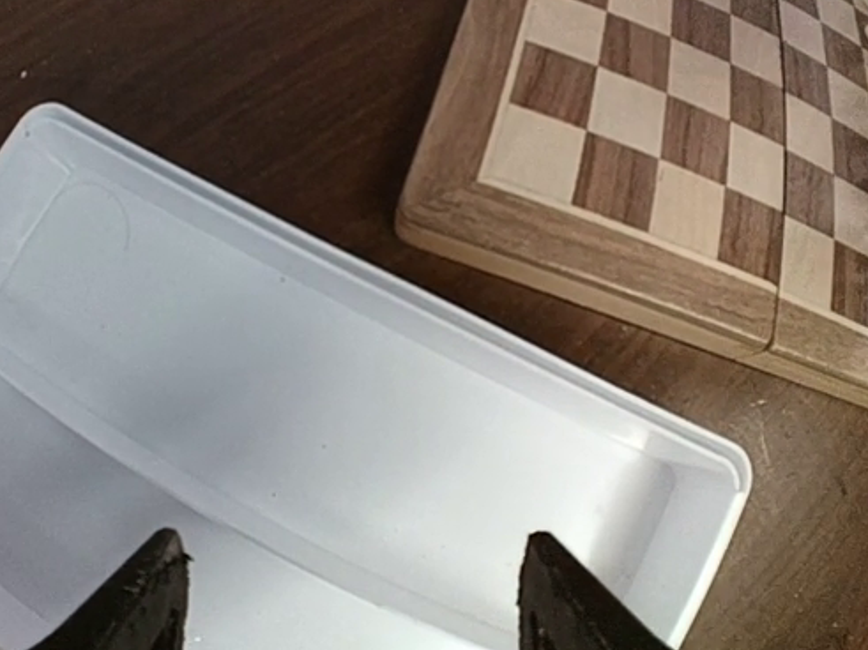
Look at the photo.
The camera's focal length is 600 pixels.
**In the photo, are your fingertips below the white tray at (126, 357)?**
Yes.

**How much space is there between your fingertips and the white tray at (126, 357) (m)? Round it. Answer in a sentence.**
The fingertips are 0.13 metres from the white tray.

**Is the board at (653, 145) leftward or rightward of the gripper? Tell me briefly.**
My answer: right.

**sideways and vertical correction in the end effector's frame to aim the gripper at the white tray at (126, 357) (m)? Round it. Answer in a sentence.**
Go 0.08 metres left and 0.03 metres down.

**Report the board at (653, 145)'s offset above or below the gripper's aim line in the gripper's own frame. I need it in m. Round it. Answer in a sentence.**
That's 0.04 metres up, gripper frame.

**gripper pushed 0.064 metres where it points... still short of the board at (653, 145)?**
yes

